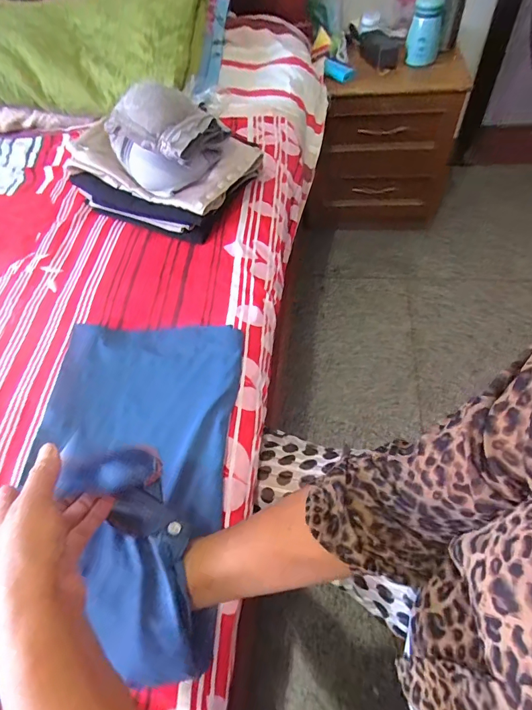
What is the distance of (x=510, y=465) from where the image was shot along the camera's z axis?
240 mm

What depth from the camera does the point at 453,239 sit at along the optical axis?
1383mm

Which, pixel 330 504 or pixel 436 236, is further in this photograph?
pixel 436 236

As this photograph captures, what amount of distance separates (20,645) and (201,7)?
1.216 metres

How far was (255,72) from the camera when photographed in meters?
1.002

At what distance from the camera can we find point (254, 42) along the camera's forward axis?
107.9cm

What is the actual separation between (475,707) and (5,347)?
0.654m

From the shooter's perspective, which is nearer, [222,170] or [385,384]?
[222,170]

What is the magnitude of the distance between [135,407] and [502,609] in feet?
1.482

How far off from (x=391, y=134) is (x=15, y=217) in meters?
0.986

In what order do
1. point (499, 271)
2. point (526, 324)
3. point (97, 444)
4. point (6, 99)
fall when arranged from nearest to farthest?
point (97, 444) → point (6, 99) → point (526, 324) → point (499, 271)

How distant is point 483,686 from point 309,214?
1306mm

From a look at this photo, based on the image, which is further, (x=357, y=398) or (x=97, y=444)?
(x=357, y=398)

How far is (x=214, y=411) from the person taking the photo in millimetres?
506

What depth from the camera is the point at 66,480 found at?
343mm

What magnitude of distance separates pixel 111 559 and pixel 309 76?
1.094 m

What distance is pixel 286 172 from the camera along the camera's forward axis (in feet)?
2.676

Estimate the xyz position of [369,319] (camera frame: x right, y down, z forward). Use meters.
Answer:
(0.309, -0.106, 1.200)

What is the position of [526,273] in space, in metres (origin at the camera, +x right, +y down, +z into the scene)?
(0.817, -0.256, 1.257)

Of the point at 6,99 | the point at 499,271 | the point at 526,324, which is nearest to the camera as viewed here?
the point at 6,99

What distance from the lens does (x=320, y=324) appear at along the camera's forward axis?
1.205 meters

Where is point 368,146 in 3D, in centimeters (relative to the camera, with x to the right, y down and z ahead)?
(29.9, -60.9, 116.8)

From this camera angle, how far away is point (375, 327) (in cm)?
118.3
